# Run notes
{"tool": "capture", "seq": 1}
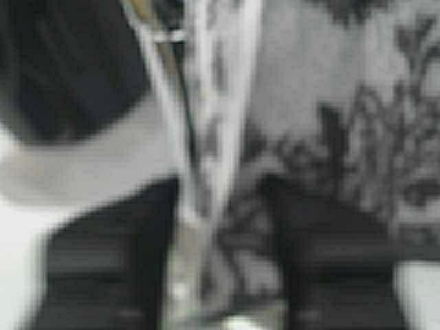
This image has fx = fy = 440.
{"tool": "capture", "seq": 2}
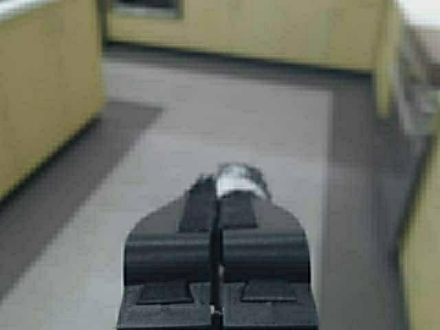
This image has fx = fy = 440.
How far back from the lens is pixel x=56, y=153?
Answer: approximately 2279 mm
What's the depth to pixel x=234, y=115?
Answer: approximately 2741 mm
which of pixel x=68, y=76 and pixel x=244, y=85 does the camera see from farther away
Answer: pixel x=244, y=85
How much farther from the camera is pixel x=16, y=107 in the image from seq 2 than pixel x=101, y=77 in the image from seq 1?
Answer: 1549 mm
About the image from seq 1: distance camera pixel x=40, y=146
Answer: approximately 324 mm
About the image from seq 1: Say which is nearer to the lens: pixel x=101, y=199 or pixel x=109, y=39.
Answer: pixel x=109, y=39
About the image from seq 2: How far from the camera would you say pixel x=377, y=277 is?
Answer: approximately 1677 mm
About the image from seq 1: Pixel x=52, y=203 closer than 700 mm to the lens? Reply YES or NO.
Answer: YES
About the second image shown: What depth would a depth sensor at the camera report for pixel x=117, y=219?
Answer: approximately 1878 mm
